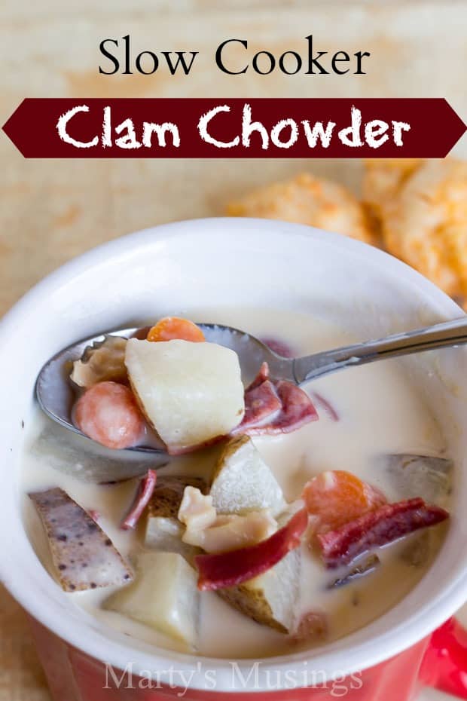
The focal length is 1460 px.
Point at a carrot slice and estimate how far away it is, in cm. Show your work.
Position in the image: (339, 499)
Opposite edges: (306, 503), (382, 494)
Apparent size = √((382 - 306)² + (503 - 494)²) = 77 px
Real size ≈ 1.9 cm
Depth = focal length · real size / apparent size = 1460 · 1.9 / 77 = 36.0 cm
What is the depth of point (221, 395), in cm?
37.5
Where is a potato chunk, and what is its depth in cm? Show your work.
Position in the image: (187, 390)
Opposite edges: (128, 343), (232, 427)
Apparent size = √((232 - 128)² + (427 - 343)²) = 134 px
Real size ≈ 3.4 cm
Depth = focal length · real size / apparent size = 1460 · 3.4 / 134 = 37.0 cm
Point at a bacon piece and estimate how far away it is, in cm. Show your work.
Position in the image: (376, 530)
Opposite edges: (321, 552), (440, 507)
Apparent size = √((440 - 321)² + (552 - 507)²) = 127 px
Real size ≈ 3.1 cm
Depth = focal length · real size / apparent size = 1460 · 3.1 / 127 = 35.6 cm
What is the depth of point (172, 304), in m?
0.425
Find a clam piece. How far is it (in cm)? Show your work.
Position in the image: (232, 532)
Opposite edges: (183, 541), (276, 522)
Apparent size = √((276 - 183)² + (541 - 522)²) = 95 px
Real size ≈ 2.3 cm
Depth = focal length · real size / apparent size = 1460 · 2.3 / 95 = 35.3 cm
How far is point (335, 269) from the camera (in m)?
0.416
